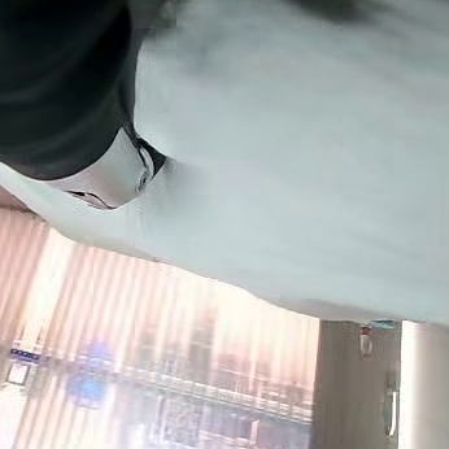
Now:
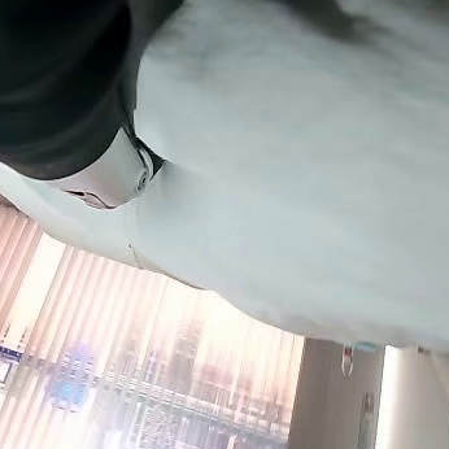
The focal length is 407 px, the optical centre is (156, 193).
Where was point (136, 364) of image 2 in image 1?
[154, 357]
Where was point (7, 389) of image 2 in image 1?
[27, 392]
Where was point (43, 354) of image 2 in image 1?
[60, 354]
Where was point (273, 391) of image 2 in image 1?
[292, 374]
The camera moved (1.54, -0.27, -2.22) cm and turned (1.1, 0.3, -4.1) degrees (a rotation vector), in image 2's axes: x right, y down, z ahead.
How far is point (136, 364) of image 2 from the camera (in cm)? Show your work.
Same point in image 1: (154, 357)
Lens distortion: small
Corrected for the turn = (154, 357) rotated by (-1.1, -0.3, 4.1) degrees = (140, 366)
Shift in x = 140 - 136 = 4 px, too small to triangulate
Estimated depth ≈ 188.6 cm
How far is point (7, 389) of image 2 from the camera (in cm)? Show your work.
Same point in image 1: (27, 392)
Lens distortion: small
Corrected for the turn = (27, 392) rotated by (-1.1, -0.3, 4.1) degrees = (9, 392)
Shift in y = 392 - 389 = 3 px, too small to triangulate
Estimated depth ≈ 181.5 cm
